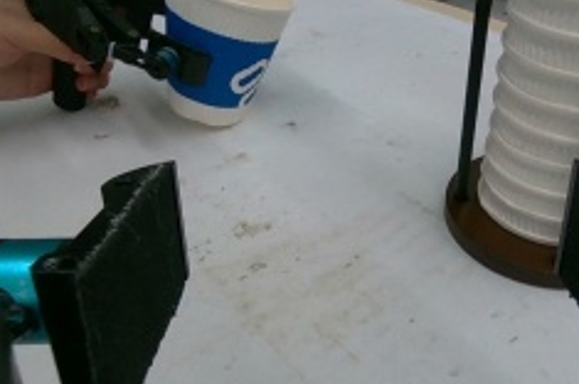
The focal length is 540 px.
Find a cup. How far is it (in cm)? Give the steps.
Location: (230, 8)
Edges: (176, 40), (277, 40)
Apparent size = 277 − 176 = 101 px
Actual size ≈ 6.4 cm
Depth = focal length × actual size / apparent size = 540 × 6.4 / 101 = 34.2 cm
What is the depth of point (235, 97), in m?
0.369
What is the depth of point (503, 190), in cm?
26.1
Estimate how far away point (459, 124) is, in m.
0.376
